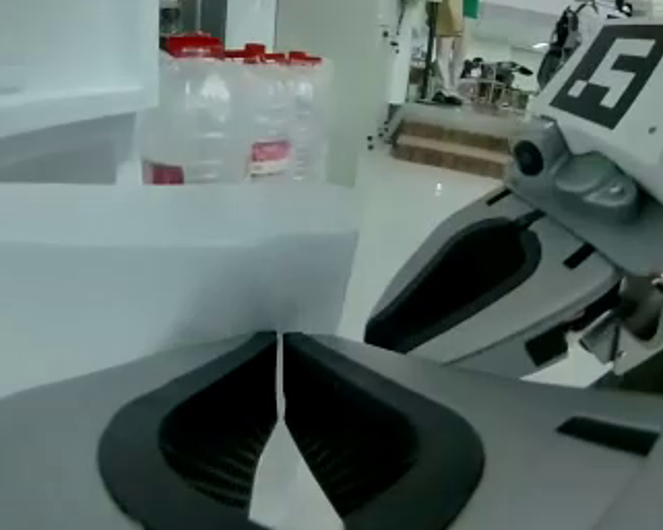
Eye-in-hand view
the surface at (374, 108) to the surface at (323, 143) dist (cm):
26.6
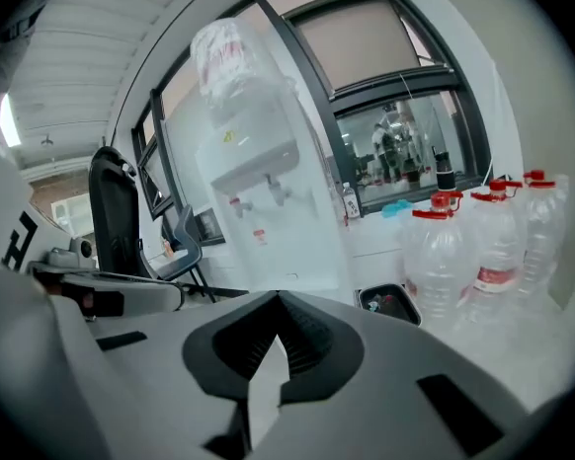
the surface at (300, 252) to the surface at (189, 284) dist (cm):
161.4
